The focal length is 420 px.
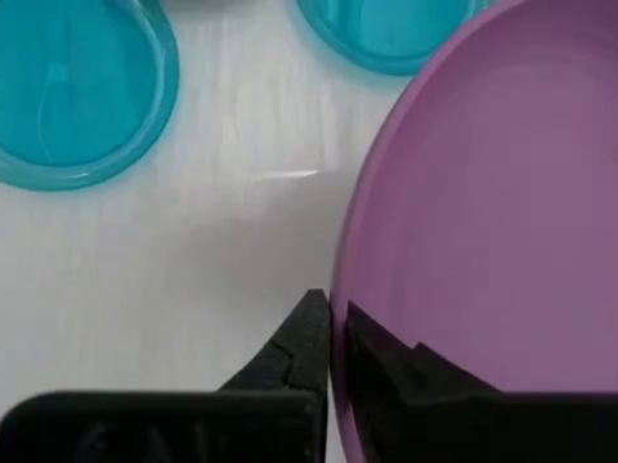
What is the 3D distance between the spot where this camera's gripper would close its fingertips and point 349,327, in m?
0.03

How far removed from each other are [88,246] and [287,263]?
134 mm

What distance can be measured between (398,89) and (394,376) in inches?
11.11

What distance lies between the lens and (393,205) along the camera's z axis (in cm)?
12.2

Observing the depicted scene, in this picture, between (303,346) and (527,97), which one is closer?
(303,346)

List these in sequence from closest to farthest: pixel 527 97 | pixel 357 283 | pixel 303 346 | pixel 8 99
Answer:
pixel 303 346, pixel 357 283, pixel 527 97, pixel 8 99

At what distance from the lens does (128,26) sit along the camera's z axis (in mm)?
270

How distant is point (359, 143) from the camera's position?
0.998ft

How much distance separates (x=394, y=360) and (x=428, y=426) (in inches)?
0.82

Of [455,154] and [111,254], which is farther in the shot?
[111,254]

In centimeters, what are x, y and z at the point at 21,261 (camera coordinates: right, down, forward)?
(-18.7, 2.0, 26.0)

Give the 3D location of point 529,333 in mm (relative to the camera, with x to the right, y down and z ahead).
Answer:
(75, 35, 146)

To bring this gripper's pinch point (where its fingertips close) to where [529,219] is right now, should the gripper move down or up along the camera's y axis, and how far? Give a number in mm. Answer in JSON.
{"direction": "up", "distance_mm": 23}

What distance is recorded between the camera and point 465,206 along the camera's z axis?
134 mm

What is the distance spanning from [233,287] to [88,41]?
0.623ft

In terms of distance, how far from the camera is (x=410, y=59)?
305 mm

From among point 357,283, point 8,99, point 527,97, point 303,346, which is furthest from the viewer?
point 8,99

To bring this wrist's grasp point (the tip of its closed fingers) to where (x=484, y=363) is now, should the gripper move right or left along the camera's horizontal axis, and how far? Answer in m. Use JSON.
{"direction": "right", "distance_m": 0.053}

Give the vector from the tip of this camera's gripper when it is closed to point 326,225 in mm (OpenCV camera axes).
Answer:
(7, -23, 189)

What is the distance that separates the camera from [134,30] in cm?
27.1

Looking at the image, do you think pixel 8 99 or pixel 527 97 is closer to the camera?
pixel 527 97

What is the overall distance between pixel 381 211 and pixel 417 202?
0.01 metres

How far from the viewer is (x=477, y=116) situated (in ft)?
0.43

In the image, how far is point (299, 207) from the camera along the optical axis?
0.968 ft

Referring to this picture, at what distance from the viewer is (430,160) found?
0.415 feet

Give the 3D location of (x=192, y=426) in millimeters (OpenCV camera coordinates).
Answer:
(-10, 17, 36)

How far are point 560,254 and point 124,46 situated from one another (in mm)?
276
